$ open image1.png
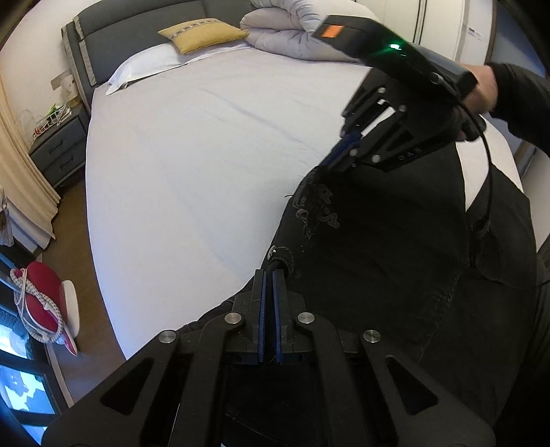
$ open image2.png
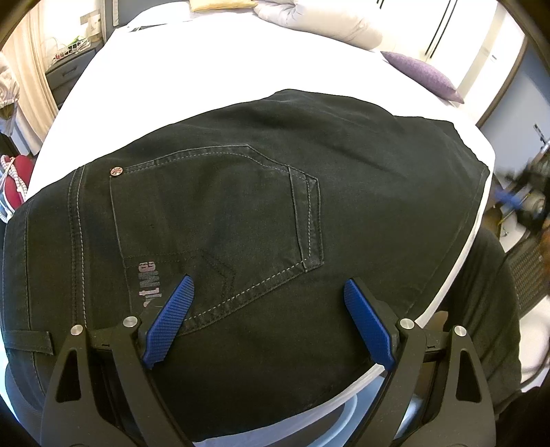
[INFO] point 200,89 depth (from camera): 24.3 cm
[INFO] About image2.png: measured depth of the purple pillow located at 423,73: 62.6 cm
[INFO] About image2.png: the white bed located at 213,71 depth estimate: 27.9 cm
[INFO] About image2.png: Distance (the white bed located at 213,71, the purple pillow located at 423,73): 102.3 cm
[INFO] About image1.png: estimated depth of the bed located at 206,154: 35.4 cm
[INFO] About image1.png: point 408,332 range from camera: 18.8 cm
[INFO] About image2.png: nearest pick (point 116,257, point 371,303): point 371,303
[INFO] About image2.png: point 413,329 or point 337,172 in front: point 413,329
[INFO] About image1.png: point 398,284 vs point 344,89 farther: point 344,89
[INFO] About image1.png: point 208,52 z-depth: 89.2 cm
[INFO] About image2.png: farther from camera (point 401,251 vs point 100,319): point 401,251
